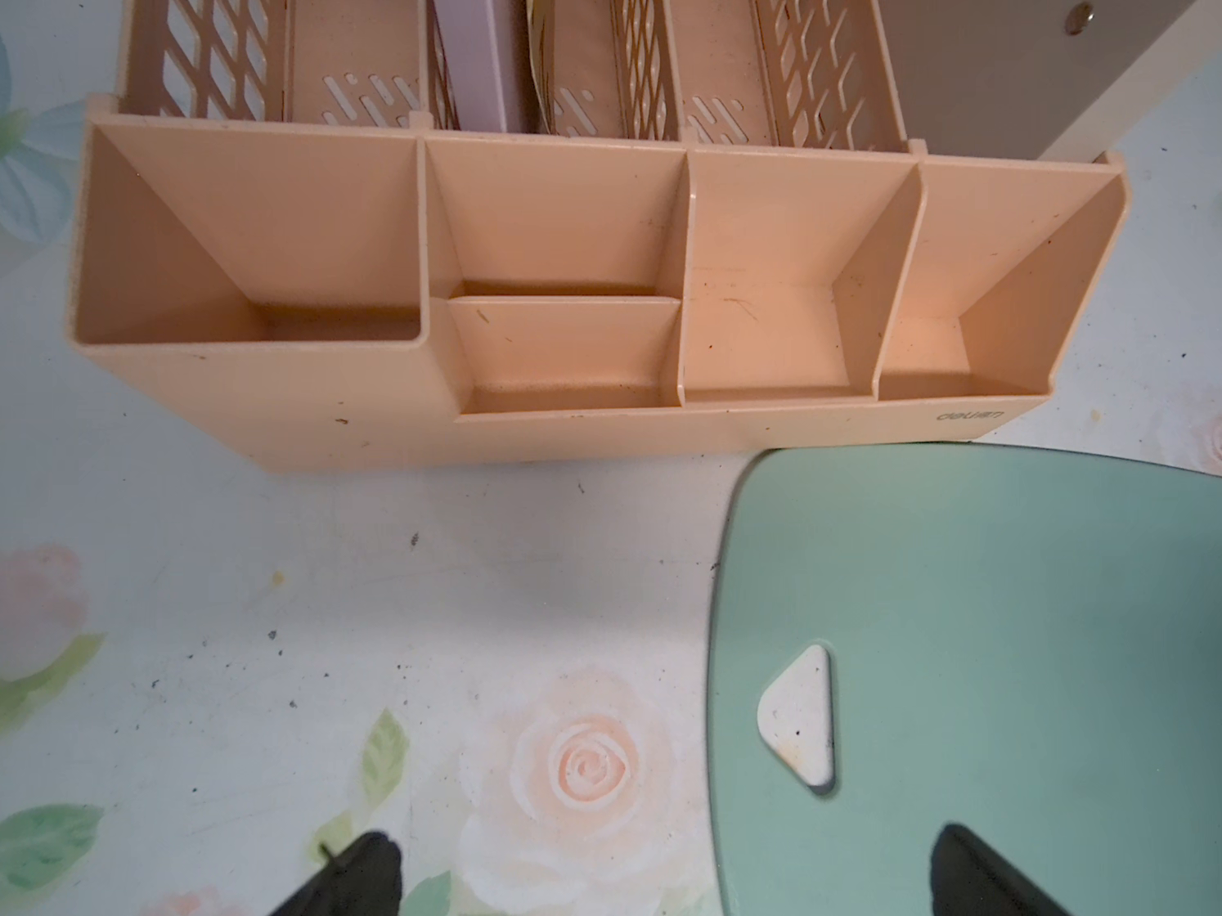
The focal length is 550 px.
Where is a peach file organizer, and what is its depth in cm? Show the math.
Pixel: (336, 406)
Edge pixels: (76, 235), (1115, 235)
Apparent size = 1115 − 76 = 1039 px
Actual size ≈ 32.9 cm
Distance = focal length × actual size / apparent size = 550 × 32.9 / 1039 = 17.4 cm
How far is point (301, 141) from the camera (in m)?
0.152
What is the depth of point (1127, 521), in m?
0.285
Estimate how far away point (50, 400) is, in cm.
21.3
